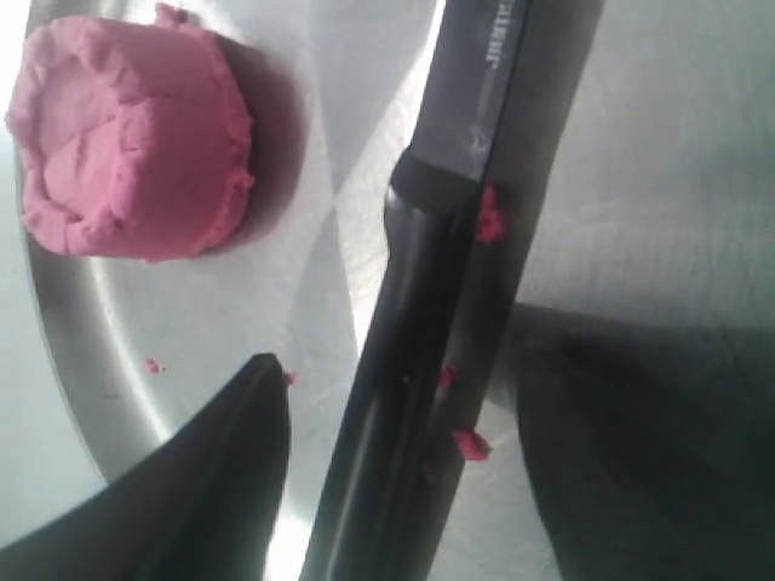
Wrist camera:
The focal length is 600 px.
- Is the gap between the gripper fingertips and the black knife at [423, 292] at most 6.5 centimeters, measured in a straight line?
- Yes
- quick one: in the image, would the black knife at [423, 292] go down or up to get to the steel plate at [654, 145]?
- Up
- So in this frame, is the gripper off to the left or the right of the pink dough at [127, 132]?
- Right
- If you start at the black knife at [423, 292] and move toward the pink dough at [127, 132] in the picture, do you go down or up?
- Up
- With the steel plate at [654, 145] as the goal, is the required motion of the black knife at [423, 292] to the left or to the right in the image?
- Right
